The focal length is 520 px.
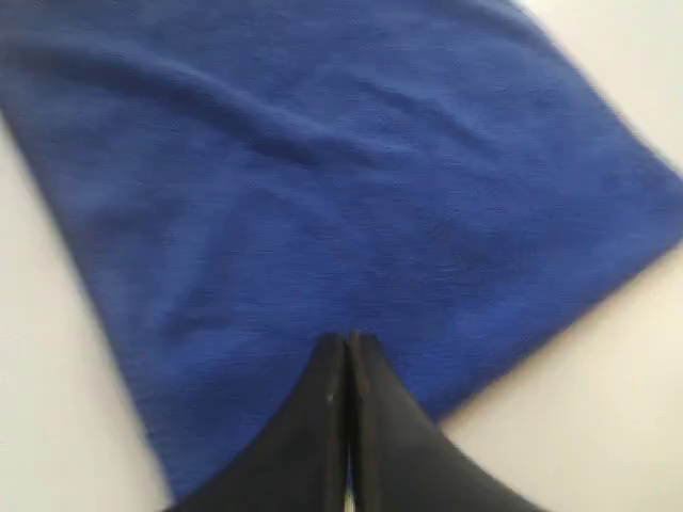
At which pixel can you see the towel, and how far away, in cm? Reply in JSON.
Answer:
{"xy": [321, 160], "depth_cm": 25.7}

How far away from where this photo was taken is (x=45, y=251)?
231mm

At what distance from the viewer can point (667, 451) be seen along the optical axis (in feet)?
0.791

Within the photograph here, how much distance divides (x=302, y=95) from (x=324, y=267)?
9.4 centimetres

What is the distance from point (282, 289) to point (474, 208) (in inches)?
4.16

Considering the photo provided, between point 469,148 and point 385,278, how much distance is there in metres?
0.086

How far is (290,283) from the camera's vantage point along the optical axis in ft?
0.762

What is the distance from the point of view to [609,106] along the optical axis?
315mm

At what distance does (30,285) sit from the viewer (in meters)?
0.223

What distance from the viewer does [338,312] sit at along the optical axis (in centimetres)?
23.4

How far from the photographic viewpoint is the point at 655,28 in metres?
0.344

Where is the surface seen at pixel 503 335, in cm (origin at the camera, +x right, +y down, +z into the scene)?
(7.5, 4.7, 24.3)

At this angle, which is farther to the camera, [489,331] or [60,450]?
[489,331]

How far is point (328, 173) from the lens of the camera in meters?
0.254

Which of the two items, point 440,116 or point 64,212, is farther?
point 440,116

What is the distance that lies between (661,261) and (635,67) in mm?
128

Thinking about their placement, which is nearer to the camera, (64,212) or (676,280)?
(64,212)

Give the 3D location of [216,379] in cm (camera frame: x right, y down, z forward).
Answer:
(-4.9, 5.9, 21.2)
